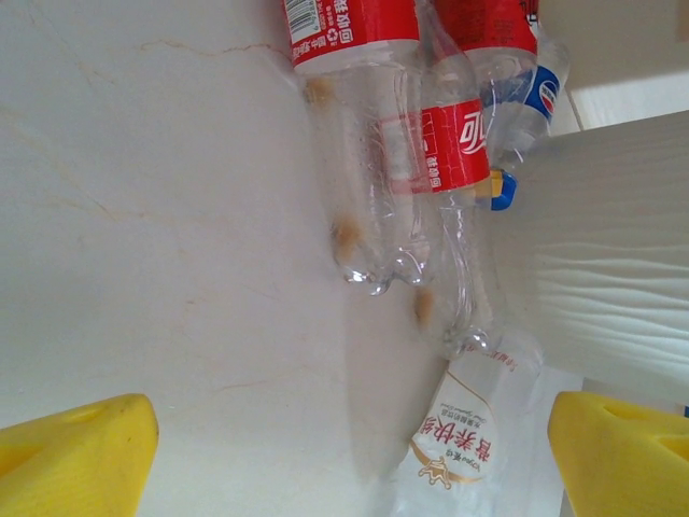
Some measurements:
(1) Please verify whether the lens is less than 36 inches from pixel 546,410. Write 1 for yes and 0 for no.
Solution: 1
(2) Say the depth of pixel 633,475.
Solution: roughly 2.7 inches
(3) How much farther away does pixel 665,42 sit than pixel 355,173?
Solution: roughly 8.2 inches
(4) Could you estimate how far pixel 154,345 is from the camera?
Solution: roughly 6.7 inches
(5) Is pixel 338,79 less than 20 inches out from the lens? Write 1 for yes and 0 for no.
Solution: 1
(6) Between pixel 355,173 and pixel 338,79, how far is it?
Solution: roughly 2.1 inches
(7) What's the camera's distance to pixel 312,371?
Solution: roughly 9.3 inches
